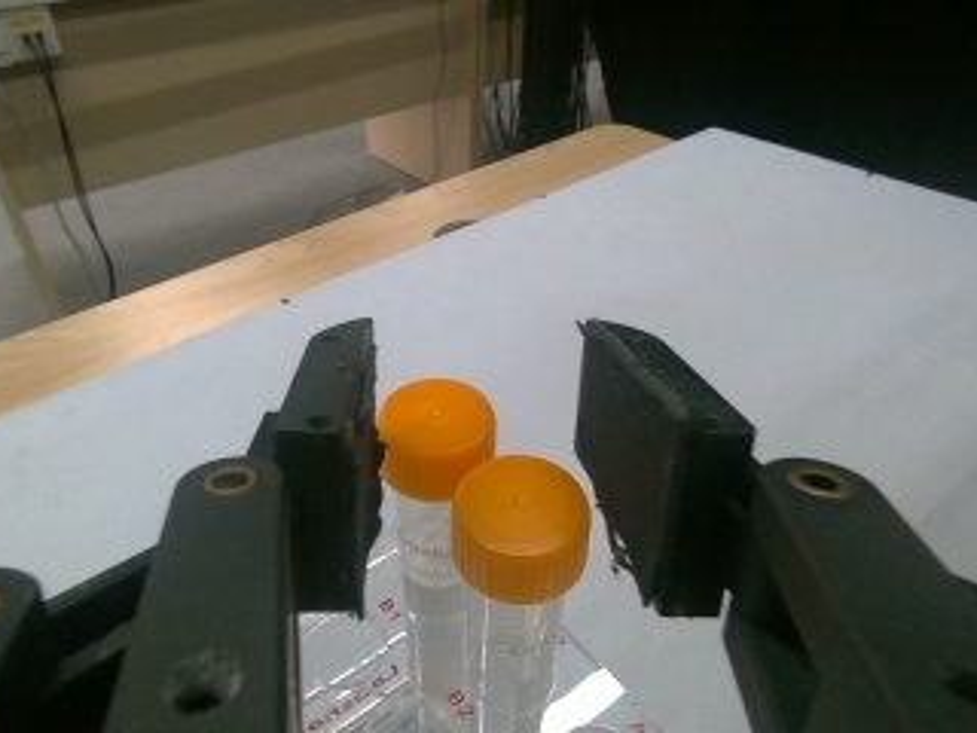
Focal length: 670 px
**Question:** Give me the width of the orange cap near 523,514, please.
**Answer:** 0.019 m

